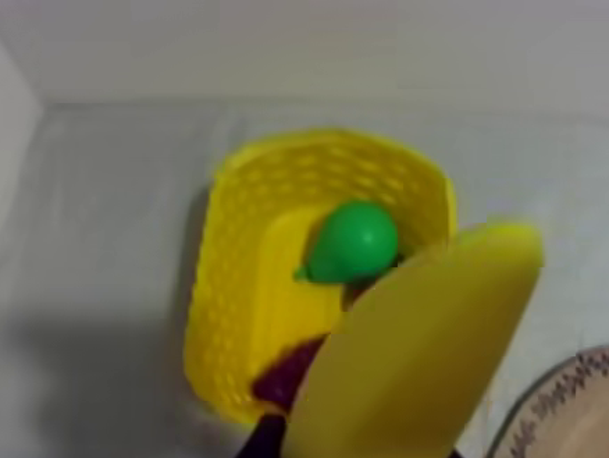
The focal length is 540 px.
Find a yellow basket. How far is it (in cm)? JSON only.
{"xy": [228, 299], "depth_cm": 45.9}
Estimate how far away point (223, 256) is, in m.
0.446
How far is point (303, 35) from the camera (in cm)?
49.5
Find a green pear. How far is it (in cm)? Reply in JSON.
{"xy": [353, 240], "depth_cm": 46.1}
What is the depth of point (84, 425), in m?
0.472
